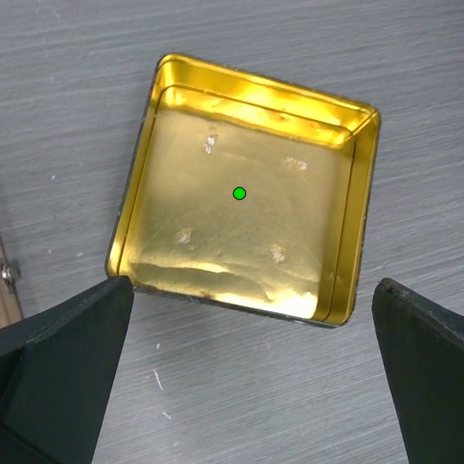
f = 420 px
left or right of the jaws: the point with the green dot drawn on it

Left.

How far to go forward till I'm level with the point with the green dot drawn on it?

0.163 m.

